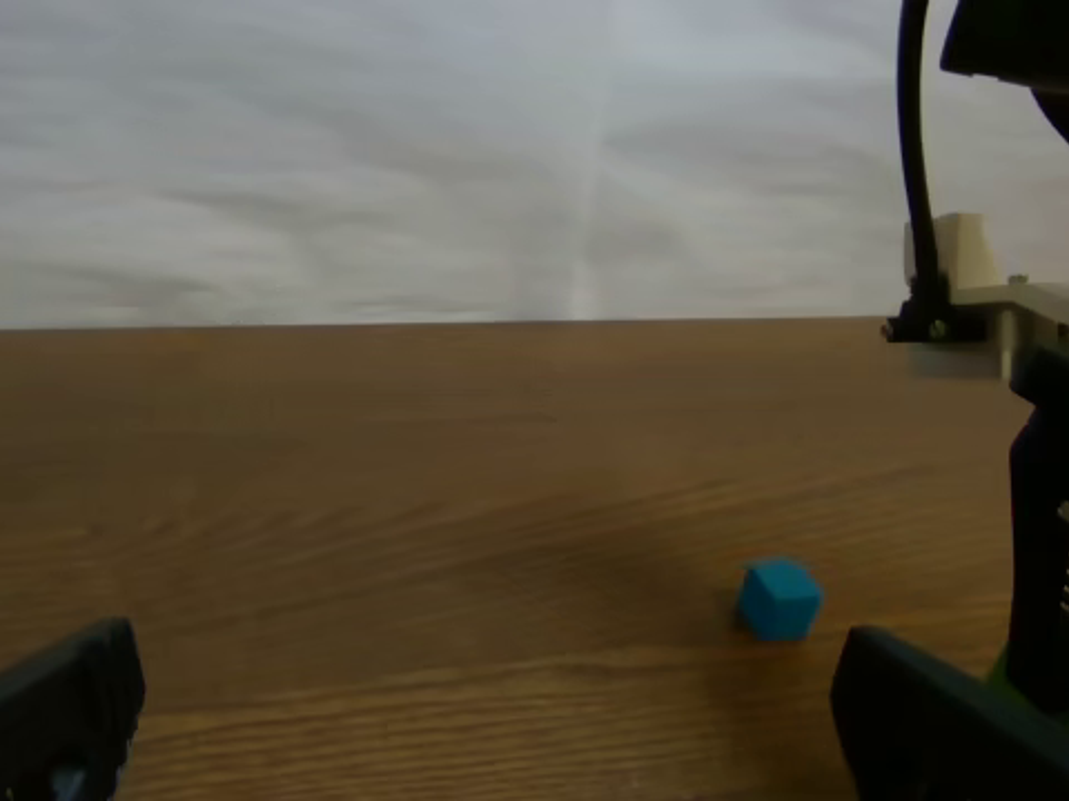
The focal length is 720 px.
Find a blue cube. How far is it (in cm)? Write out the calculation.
Location: (778, 601)
Edge pixels: (740, 599), (820, 599)
Span in the image = 820 - 740 = 80 px
Physical span ≈ 3.6 cm
Depth = focal length · physical span / span in the image = 720 · 3.6 / 80 = 32.4 cm
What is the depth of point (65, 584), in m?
0.34
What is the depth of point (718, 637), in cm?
34.6
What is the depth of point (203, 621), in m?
0.33
